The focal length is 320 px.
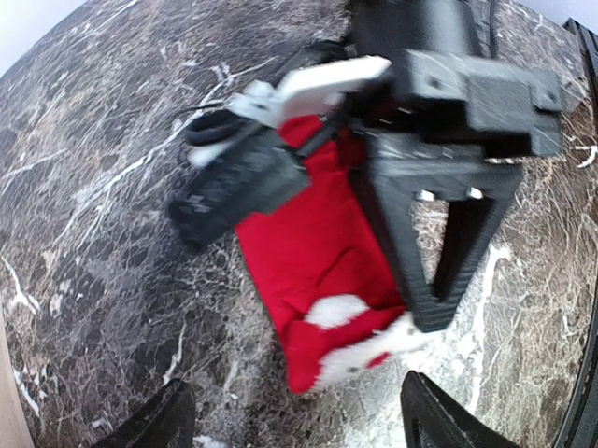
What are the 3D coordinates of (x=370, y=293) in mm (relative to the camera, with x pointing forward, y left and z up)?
(157, -40, -35)

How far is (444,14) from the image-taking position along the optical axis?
88 millimetres

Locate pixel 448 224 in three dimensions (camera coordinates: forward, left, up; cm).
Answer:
(12.7, -6.7, 0.0)

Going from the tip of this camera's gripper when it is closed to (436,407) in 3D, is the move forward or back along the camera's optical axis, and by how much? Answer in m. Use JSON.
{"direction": "back", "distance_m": 0.025}

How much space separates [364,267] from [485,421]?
11.8 centimetres

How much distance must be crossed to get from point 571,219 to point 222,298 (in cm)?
25.5

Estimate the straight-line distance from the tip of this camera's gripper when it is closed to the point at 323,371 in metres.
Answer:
0.04

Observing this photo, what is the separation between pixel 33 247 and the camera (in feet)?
0.61

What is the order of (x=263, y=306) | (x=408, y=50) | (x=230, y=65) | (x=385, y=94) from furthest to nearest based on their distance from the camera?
(x=230, y=65), (x=263, y=306), (x=385, y=94), (x=408, y=50)

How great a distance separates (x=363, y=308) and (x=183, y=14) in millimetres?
347

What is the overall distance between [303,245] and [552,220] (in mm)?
184

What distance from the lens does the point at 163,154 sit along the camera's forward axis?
21.2 centimetres

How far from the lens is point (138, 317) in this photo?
0.17m

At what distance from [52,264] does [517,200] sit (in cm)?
33.0

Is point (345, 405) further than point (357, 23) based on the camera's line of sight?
Yes

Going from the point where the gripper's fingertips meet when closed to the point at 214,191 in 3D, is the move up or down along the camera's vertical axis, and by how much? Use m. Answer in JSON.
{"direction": "up", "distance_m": 0.063}

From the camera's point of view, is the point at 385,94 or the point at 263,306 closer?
the point at 385,94

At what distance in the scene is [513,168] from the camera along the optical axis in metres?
0.10

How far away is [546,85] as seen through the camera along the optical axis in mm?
71

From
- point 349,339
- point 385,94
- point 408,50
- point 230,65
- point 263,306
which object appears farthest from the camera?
point 230,65

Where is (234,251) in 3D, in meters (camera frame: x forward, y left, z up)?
(0.182, 0.033, -0.015)

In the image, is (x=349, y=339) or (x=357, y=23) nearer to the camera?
(x=357, y=23)

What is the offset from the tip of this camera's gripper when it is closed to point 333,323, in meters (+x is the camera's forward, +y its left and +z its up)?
(0.054, -0.017, 0.006)

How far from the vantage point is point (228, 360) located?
0.16 m

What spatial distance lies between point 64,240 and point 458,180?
0.24m

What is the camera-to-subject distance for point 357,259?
6.62 inches

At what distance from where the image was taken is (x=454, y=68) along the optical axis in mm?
70
